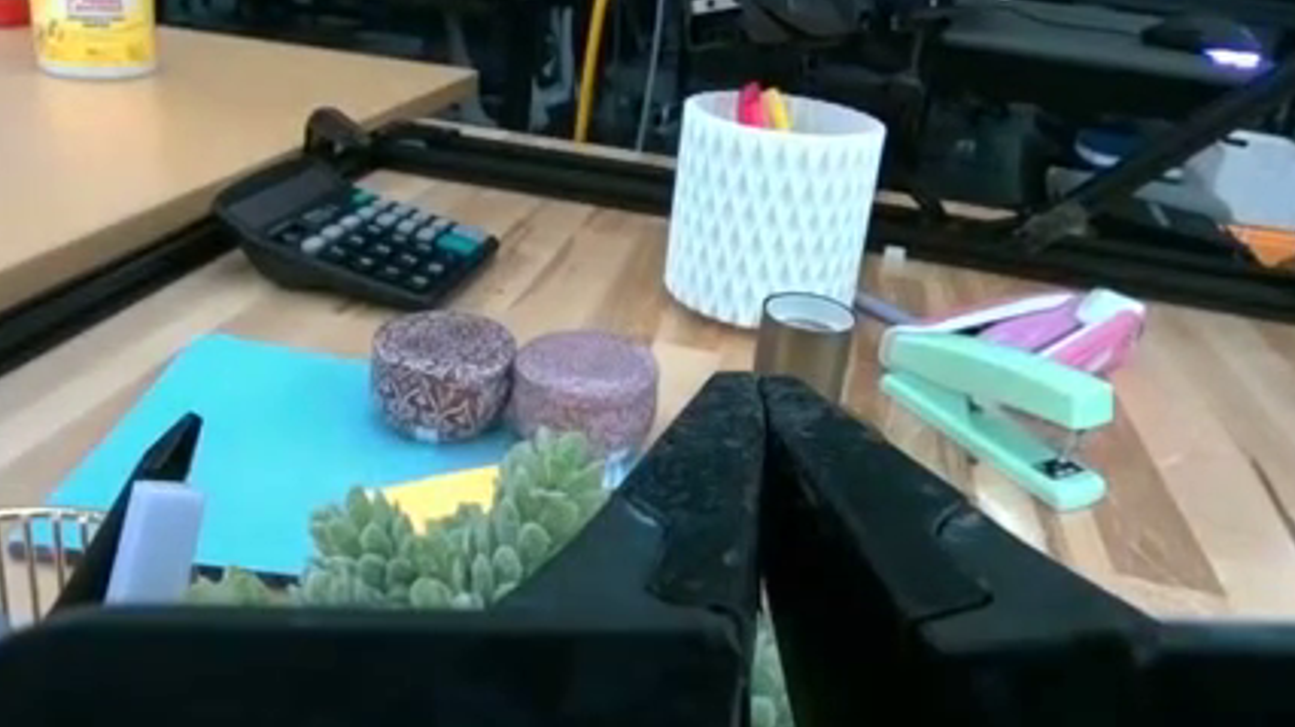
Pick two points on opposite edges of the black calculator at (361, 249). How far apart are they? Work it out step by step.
Physical size ≈ 15.3 cm
Opposite edges: (225, 189), (453, 289)
Size in pixels = √((453 − 225)² + (289 − 189)²) = 249 px
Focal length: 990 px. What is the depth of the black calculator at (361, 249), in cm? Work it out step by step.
Depth = focal length × physical size ÷ size in pixels = 990 × 15.3 ÷ 249 = 60.8 cm
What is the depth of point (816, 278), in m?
0.565
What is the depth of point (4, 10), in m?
1.166
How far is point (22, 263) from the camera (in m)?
0.554
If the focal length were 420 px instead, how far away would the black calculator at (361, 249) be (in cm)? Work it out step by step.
Depth = focal length × physical size ÷ size in pixels = 420 × 15.3 ÷ 249 = 25.8 cm
